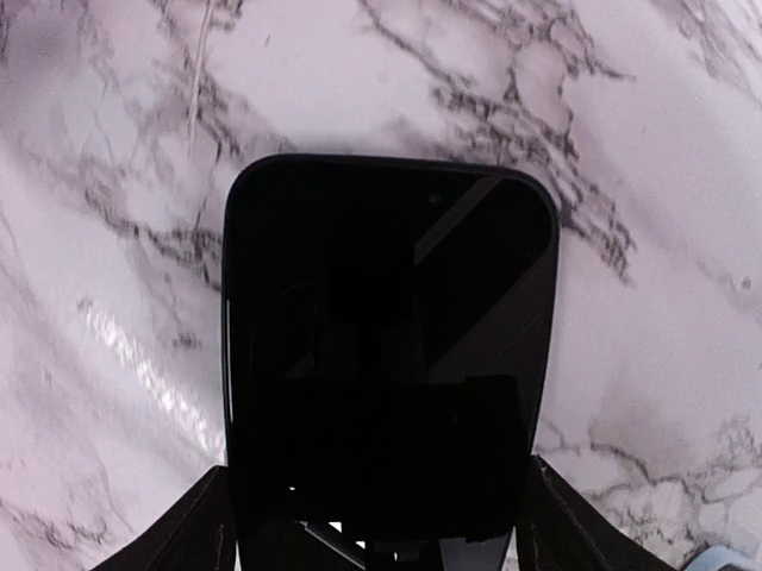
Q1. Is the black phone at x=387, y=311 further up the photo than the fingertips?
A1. yes

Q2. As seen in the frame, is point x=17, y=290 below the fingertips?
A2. no

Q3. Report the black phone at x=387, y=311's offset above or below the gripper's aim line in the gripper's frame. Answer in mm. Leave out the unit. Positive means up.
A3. 45

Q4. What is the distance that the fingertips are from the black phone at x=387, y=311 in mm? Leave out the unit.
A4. 47

